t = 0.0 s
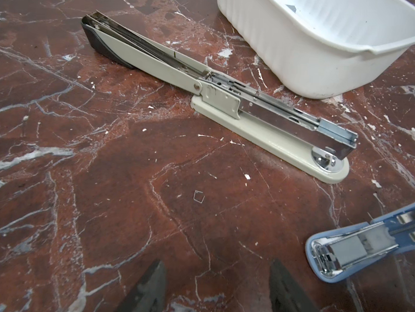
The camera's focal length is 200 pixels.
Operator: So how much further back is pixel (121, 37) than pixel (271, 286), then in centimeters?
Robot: 11
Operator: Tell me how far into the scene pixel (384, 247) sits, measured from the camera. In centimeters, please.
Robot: 13
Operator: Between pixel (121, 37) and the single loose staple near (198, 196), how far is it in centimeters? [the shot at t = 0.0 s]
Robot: 16
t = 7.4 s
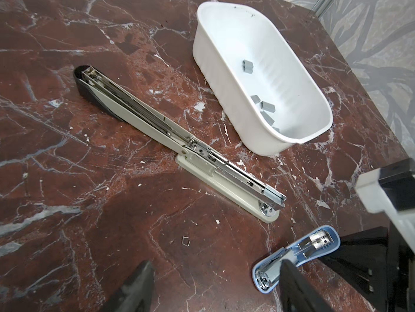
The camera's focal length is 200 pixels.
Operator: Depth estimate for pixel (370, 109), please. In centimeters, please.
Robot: 53
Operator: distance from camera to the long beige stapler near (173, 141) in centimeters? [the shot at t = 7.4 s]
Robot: 23
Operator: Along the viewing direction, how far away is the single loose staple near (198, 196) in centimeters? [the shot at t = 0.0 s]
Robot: 15
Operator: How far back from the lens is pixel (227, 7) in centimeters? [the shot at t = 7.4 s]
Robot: 33
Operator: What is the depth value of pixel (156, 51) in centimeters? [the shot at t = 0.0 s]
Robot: 19
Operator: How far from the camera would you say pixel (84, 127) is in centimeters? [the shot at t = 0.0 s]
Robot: 18
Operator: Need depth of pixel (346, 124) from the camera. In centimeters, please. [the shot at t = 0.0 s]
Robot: 20
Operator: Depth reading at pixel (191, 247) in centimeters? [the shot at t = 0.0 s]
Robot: 13
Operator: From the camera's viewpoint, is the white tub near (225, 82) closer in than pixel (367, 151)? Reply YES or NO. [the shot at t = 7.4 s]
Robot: YES.
